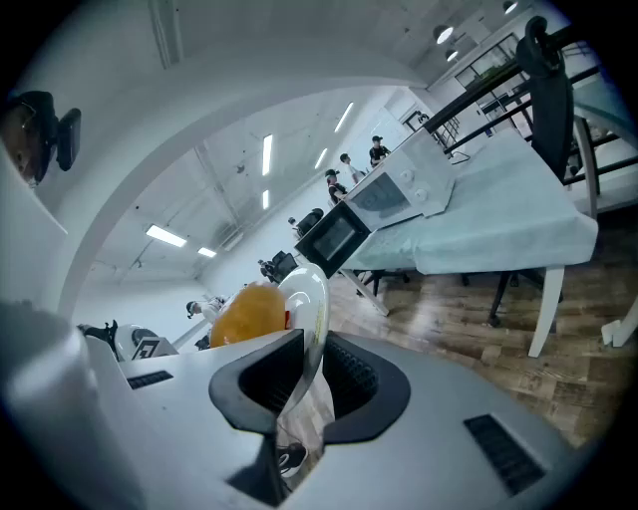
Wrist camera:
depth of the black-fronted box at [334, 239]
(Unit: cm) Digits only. 77.4
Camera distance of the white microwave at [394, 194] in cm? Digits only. 53.1
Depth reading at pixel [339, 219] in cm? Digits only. 77.0
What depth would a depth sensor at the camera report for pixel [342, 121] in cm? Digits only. 389.8
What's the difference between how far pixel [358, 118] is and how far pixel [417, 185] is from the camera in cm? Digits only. 352.8
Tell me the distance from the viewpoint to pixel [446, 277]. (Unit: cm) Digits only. 100.8
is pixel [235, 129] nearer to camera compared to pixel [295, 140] Yes.
